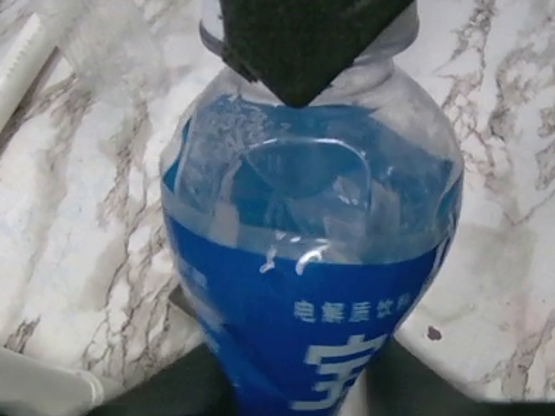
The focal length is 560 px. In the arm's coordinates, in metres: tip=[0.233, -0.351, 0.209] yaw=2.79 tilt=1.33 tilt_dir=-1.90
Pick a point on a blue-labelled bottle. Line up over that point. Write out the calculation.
Blue-labelled bottle: at (310, 215)
Where the gripper would land: (310, 310)
Gap right in the picture ≈ 0.011 m
Gap up in the picture ≈ -0.014 m (measured in the arm's xy plane; from this camera angle, the point appears above the landing spot)
Picture right, in the arm's axes = (cos(yaw), sin(yaw)) = (cos(2.79), sin(2.79)) = (-0.939, 0.344)
Picture up, in the arm's axes = (-sin(yaw), cos(yaw)) = (-0.344, -0.939)
Move = gap right × picture right + gap up × picture up = 0.011 × (-0.939, 0.344) + (-0.014) × (-0.344, -0.939) = (-0.006, 0.017) m
New position = tip + move = (0.233, -0.351) + (-0.006, 0.017) = (0.227, -0.334) m
Distance to move = √((-0.006)² + 0.017²) = 0.018 m
Lined up to begin with (within 0.02 m)? 0.018 < 0.02, so yes
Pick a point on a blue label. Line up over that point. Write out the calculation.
Blue label: at (295, 328)
Where the gripper would land: (310, 310)
Gap right in the picture ≈ 0.007 m (measured in the arm's xy plane; from this camera angle, the point appears left of the landing spot)
Gap up in the picture ≈ -0.026 m
Picture right, in the arm's axes = (cos(yaw), sin(yaw)) = (cos(2.79), sin(2.79)) = (-0.939, 0.344)
Picture up, in the arm's axes = (-sin(yaw), cos(yaw)) = (-0.344, -0.939)
Move = gap right × picture right + gap up × picture up = 0.007 × (-0.939, 0.344) + (-0.026) × (-0.344, -0.939) = (0.002, 0.027) m
New position = tip + move = (0.233, -0.351) + (0.002, 0.027) = (0.235, -0.324) m
Distance to move = √(0.002² + 0.027²) = 0.027 m
Lined up to begin with (within 0.02 m)? 0.027 ≥ 0.02, so no
